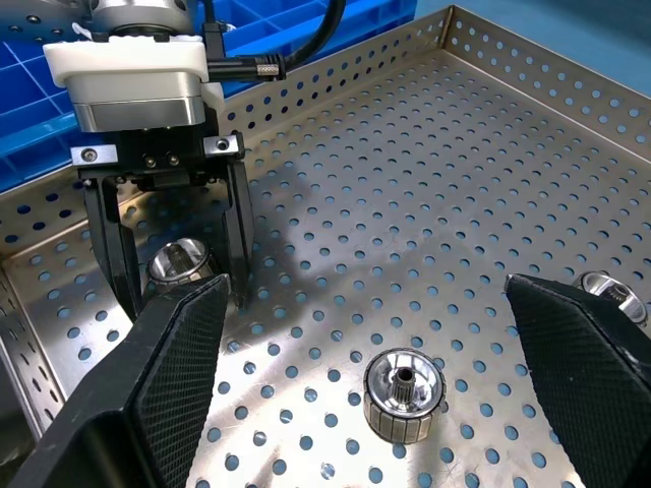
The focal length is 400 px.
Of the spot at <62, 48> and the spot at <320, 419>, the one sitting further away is the spot at <320, 419>.
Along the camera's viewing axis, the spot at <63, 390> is 19.2 centimetres out.
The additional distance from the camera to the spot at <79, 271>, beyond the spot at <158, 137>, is 4.8 centimetres.
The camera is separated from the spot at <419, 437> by 17.8 centimetres.
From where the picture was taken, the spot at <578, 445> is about 7.3 centimetres away.
